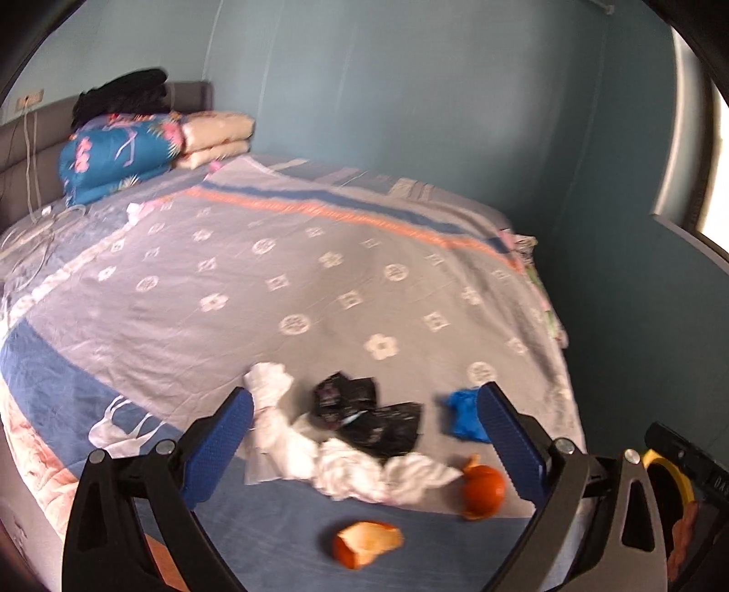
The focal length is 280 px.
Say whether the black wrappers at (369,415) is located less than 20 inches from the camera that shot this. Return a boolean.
true
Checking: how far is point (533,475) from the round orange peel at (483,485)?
about 8.2 inches
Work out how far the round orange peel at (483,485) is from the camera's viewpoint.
about 8.5 inches
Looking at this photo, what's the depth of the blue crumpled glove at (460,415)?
about 12.0 inches
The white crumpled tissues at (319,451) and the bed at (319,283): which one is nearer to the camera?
the white crumpled tissues
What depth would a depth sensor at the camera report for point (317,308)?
about 17.7 inches
